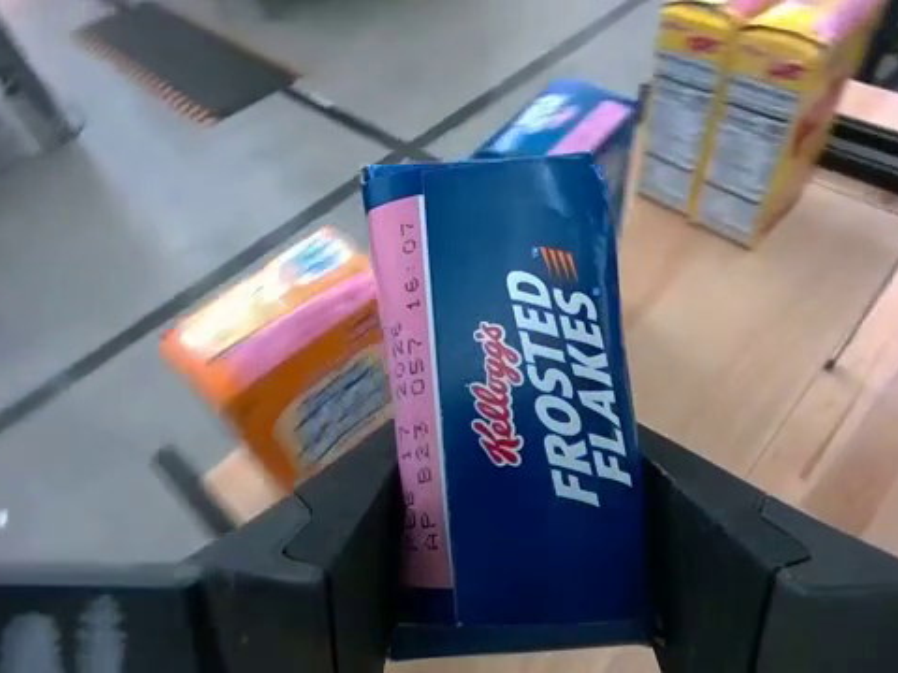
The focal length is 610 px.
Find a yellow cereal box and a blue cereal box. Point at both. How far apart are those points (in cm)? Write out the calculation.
Yellow cereal box: pixel (676, 133), depth ≈ 35.2 cm
Blue cereal box: pixel (492, 242), depth ≈ 8.6 cm
Gap in the image plane ≈ 16.1 cm
Depth gap = 35.2 - 8.6 = 26.6 cm
Straight-line distance = √(gap in the image plane² + depth gap²) = √(16.1² + 26.6²) = 31.1 cm
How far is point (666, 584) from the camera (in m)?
0.083
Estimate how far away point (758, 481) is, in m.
0.427
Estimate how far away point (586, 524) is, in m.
0.079
